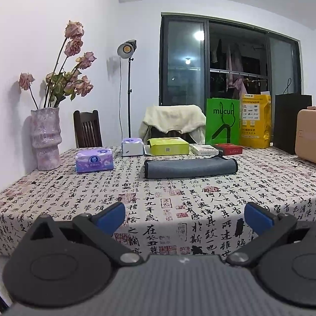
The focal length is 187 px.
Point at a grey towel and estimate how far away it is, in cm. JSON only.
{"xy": [190, 168], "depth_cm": 55.6}
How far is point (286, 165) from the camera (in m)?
0.672
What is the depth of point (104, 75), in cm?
168.0
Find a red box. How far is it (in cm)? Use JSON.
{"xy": [228, 148], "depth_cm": 83.4}
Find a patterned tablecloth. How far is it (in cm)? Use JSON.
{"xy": [186, 211], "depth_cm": 36.8}
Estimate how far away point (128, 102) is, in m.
1.976
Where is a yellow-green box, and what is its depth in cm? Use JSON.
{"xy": [168, 146], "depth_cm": 81.9}
